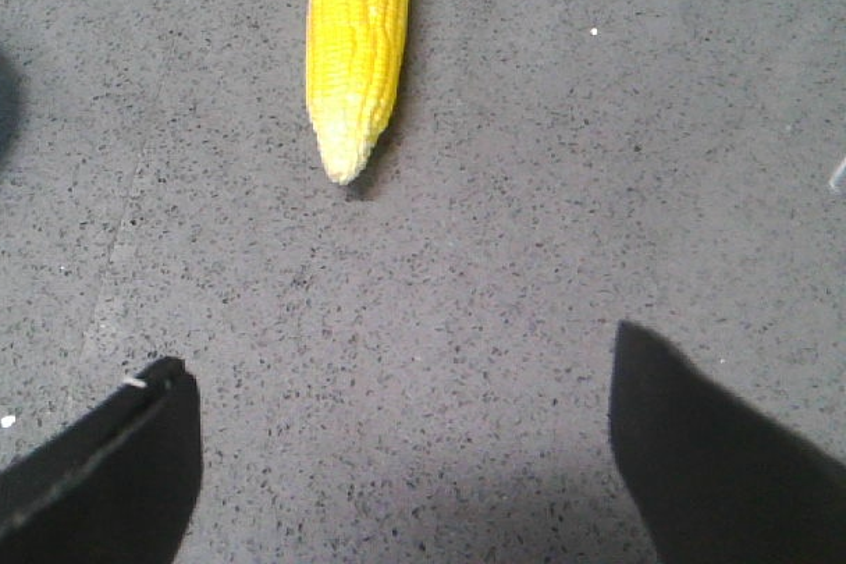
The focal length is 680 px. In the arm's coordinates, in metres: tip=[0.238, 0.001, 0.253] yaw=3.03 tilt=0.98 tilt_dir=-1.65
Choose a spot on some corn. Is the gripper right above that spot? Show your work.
Corn: at (356, 28)
Going straight down, the gripper lands at: (436, 556)
Error right in the picture ≈ -0.027 m
Error up in the picture ≈ 0.210 m
Picture right, in the arm's axes = (cos(yaw), sin(yaw)) = (cos(3.03), sin(3.03)) = (-0.994, 0.111)
Picture up, in the arm's axes = (-sin(yaw), cos(yaw)) = (-0.111, -0.994)
Move = error right · picture right + error up · picture up = -0.027 · (-0.994, 0.111) + 0.210 · (-0.111, -0.994) = (0.004, -0.212) m
Target = tip + move = (0.238, 0.001) + (0.004, -0.212) = (0.242, -0.211) m
Distance to move = √(0.004² + (-0.212)²) = 0.212 m
Lined up (within 0.02 m)? 0.212 ≥ 0.02, so no
